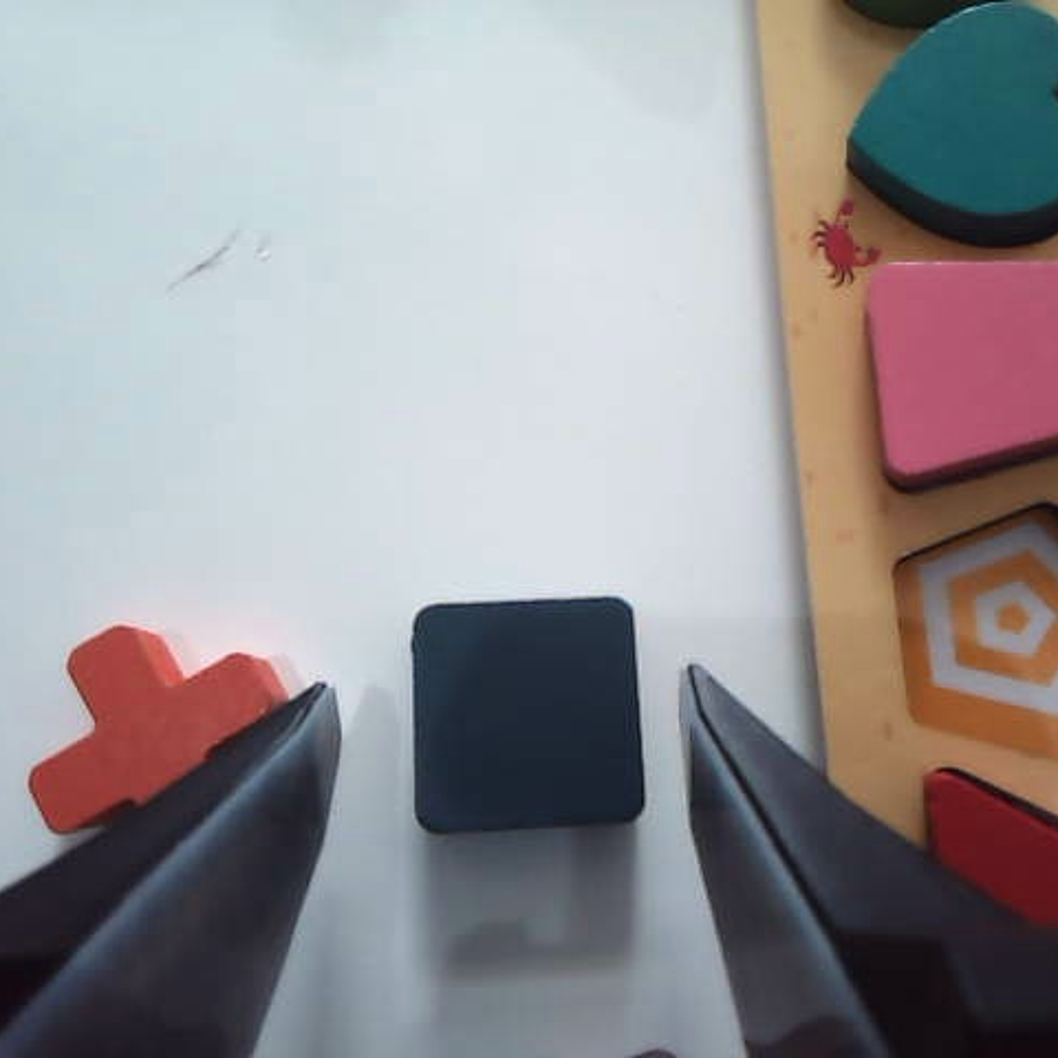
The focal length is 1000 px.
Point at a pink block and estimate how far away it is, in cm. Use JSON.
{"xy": [1001, 371], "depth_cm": 15.4}
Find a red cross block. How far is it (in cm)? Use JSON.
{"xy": [146, 724], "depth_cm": 14.8}
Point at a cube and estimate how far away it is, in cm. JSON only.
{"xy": [530, 710], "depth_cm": 13.5}
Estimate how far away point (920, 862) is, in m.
0.07
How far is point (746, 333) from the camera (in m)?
0.18
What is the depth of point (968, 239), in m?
0.16
